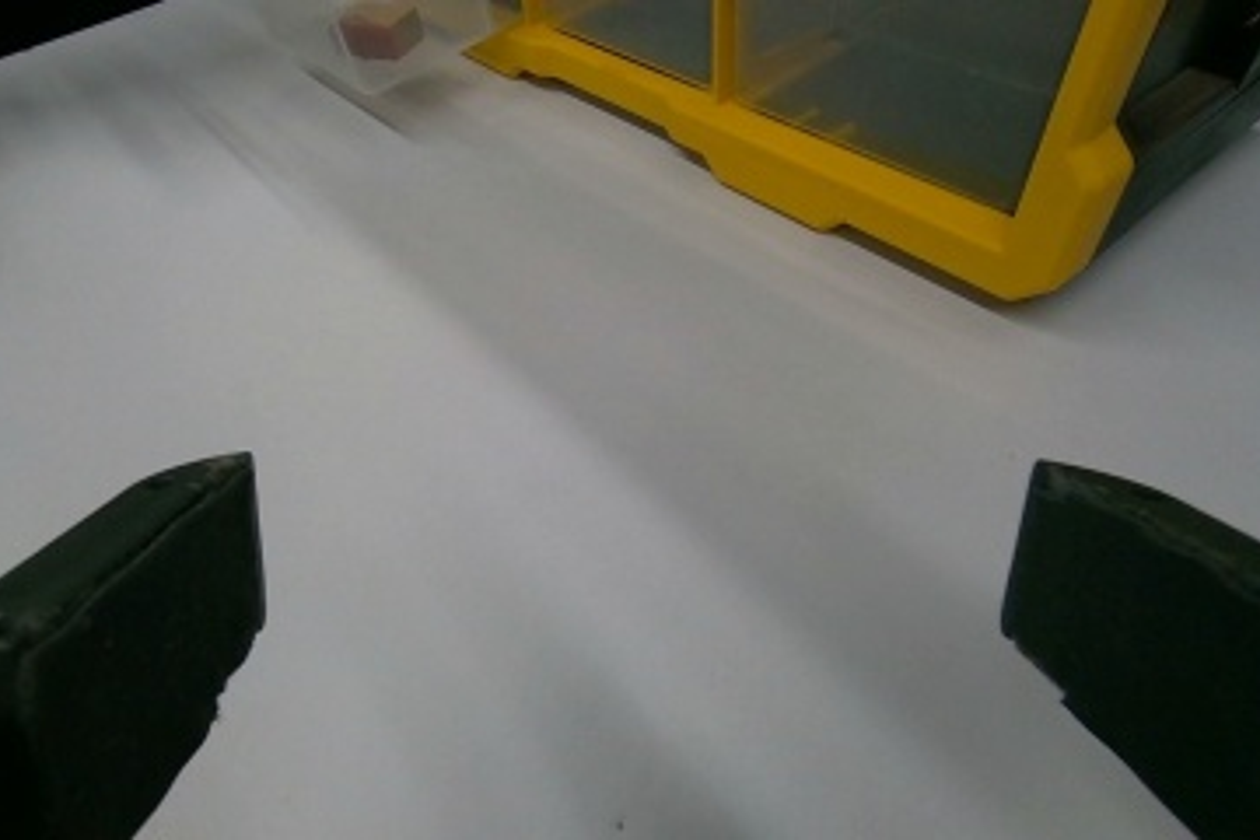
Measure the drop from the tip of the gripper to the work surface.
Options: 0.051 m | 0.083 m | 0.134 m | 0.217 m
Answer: 0.083 m
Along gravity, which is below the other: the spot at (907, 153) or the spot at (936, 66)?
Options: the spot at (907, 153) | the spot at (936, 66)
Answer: the spot at (907, 153)
